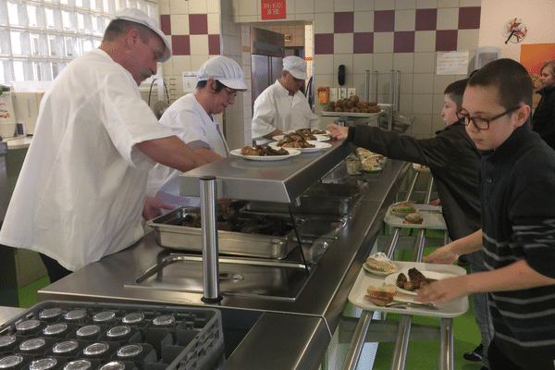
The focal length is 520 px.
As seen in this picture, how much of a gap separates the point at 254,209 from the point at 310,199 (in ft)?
0.70

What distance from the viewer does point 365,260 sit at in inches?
79.5

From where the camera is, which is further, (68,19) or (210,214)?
(68,19)

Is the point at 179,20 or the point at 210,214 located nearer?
the point at 210,214

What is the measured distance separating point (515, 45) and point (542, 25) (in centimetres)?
36

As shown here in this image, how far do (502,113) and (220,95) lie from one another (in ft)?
5.35

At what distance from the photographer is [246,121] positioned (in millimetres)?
7223

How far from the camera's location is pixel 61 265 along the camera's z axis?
6.25 ft

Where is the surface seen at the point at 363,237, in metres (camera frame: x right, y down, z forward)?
(0.36, 0.22, 2.13)

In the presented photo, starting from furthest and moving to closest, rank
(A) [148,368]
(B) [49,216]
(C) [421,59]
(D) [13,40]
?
(C) [421,59]
(D) [13,40]
(B) [49,216]
(A) [148,368]

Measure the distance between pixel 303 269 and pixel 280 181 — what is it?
419 millimetres

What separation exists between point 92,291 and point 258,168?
2.06 feet

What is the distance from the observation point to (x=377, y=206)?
8.64 feet

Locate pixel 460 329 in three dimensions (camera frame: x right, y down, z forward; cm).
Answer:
(123, 97, 346)

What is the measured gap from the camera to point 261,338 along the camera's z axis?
1.28 meters

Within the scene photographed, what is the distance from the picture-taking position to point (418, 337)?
5.40 feet

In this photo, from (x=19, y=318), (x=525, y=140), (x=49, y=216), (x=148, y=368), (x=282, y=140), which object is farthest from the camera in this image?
(x=282, y=140)

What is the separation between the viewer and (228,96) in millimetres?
2797

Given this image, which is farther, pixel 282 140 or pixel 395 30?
pixel 395 30

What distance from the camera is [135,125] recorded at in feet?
5.52

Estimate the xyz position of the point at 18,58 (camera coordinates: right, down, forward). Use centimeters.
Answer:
(-223, -109, 444)

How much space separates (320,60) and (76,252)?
5.30 meters

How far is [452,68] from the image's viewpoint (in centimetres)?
620
